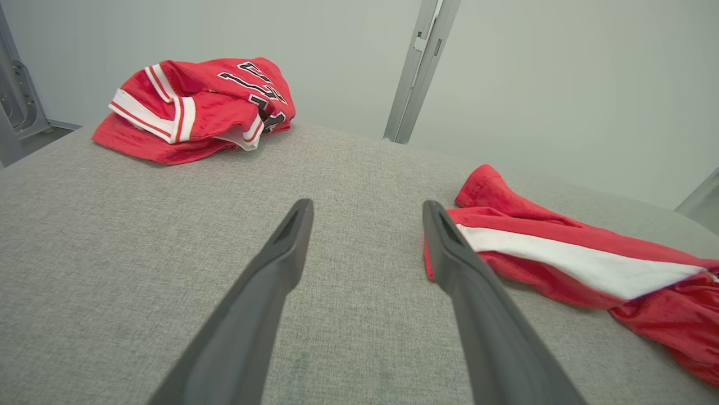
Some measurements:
- How far would I have to move to get from pixel (463, 264) to pixel (651, 269) in a straight line, in centimeters? Answer in JSON.
- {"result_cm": 25}
- Please determine whether pixel (58, 129) is closer to the camera than pixel (651, 269). Answer in JSON.
- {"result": false}
- Estimate, in the real 3D scene, the distance from pixel (648, 207) to pixel (413, 340). (Unit: centimeters) Answer in JSON.
- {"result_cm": 58}
- Give me the depth of pixel (648, 207). (Unit: centimeters) Answer in JSON.
- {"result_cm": 47}
- Give the depth of pixel (463, 264) relative to the camera. (Unit: centimeters) Answer in JSON.
- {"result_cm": 8}
- Where along the depth axis is pixel (315, 282), counting from the camera, in centimeters? Answer in JSON.
- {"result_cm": 19}
